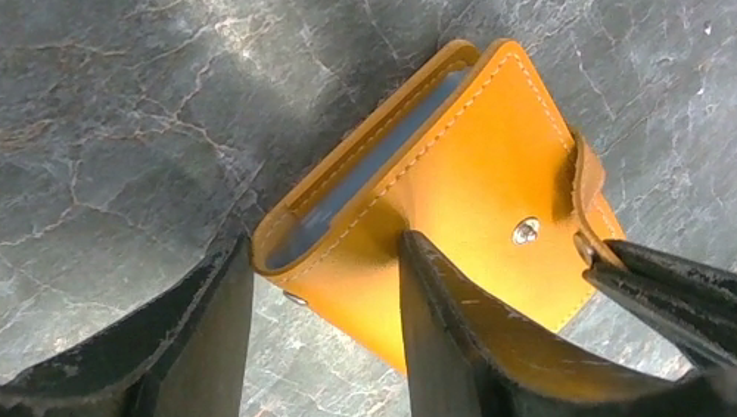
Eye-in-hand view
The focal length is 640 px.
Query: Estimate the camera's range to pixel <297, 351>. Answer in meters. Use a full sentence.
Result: Pixel <297, 351> lies at roughly 0.181 meters from the camera.
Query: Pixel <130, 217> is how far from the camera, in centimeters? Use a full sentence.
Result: Pixel <130, 217> appears at a camera distance of 13.1 centimeters.
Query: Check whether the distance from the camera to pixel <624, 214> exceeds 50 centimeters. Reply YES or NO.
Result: NO
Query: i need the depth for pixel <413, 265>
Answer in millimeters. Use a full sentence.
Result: Pixel <413, 265> has a depth from the camera of 121 millimeters.
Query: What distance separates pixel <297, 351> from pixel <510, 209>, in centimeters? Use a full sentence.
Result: Pixel <297, 351> and pixel <510, 209> sit about 7.1 centimeters from each other.
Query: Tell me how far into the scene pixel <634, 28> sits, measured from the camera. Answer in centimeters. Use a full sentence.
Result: In camera coordinates, pixel <634, 28> has a depth of 18.5 centimeters.
